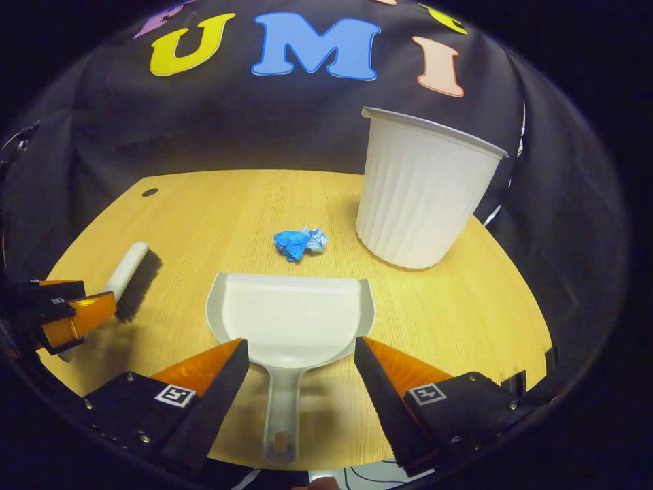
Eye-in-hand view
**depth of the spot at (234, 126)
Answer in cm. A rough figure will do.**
That's 51 cm.

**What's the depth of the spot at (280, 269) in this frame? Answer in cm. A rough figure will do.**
About 31 cm.

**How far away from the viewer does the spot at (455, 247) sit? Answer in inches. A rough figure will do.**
It's 16 in away.

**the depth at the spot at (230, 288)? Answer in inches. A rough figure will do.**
Somewhere near 10 in.

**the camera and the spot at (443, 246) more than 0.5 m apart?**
no

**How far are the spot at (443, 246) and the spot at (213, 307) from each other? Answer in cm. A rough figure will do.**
About 33 cm.

